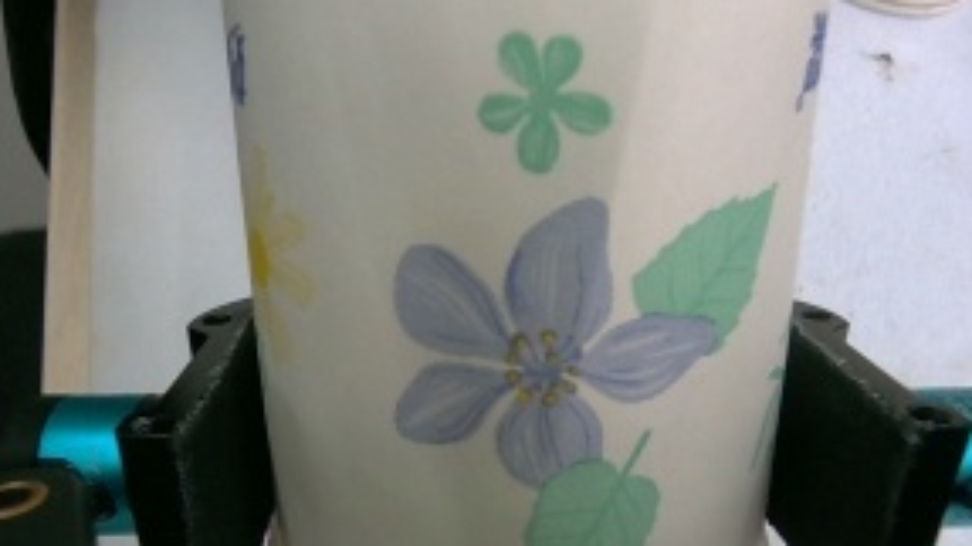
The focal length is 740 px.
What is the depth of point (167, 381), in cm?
18.2
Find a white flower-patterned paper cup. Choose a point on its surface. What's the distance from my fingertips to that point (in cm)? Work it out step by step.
Where the fingertips would meet: at (507, 428), depth ≈ 11.2 cm
White flower-patterned paper cup: at (526, 140), depth ≈ 6.2 cm
Forward = object depth - fingertip depth = 6.2 - 11.2 = -5.0 cm
Right of the fingertips ≈ -0.2 cm
Down from the fingertips ≈ -2.7 cm
Distance = √(forward² + right² + down²) = √((-5.0)² + (-0.2)² + (-2.7)²) = 5.7 cm
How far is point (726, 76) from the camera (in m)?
0.064
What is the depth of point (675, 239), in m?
0.067
